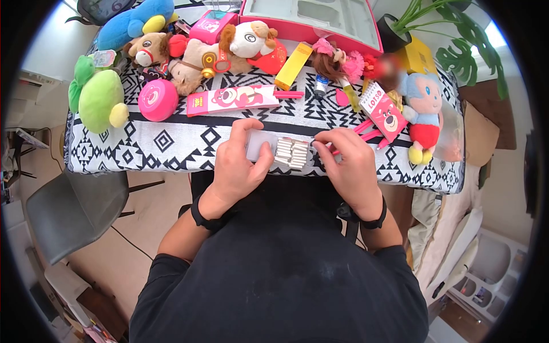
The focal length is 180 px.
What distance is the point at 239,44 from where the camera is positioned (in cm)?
23.0

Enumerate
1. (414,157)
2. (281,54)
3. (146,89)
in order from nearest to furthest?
(146,89)
(281,54)
(414,157)

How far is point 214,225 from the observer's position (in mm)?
326

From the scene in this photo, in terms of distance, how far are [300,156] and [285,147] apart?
33 mm

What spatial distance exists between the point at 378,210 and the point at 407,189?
33.49 inches

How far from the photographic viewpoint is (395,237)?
0.314 meters

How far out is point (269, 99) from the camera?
1.002ft

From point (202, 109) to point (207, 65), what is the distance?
8.5cm

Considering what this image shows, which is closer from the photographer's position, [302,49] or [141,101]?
[141,101]

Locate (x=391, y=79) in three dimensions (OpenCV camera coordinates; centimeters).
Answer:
(30.3, -23.3, 31.8)

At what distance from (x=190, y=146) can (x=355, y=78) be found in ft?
1.186

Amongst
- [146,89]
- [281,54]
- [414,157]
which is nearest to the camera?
[146,89]

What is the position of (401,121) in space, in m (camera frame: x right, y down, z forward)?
(0.315, -0.123, 0.323)

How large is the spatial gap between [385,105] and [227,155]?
0.347 meters

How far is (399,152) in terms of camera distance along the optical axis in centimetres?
35.8

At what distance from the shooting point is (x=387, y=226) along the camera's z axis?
0.299m

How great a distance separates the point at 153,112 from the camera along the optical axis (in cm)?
25.1

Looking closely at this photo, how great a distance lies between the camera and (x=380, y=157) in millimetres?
355

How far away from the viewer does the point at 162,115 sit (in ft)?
0.886

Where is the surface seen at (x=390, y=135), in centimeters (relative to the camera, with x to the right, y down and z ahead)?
(27.2, -8.6, 32.7)

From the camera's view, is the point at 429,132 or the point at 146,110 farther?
the point at 429,132

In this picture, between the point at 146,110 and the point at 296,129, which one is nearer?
the point at 146,110

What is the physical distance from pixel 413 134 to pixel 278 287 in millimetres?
453
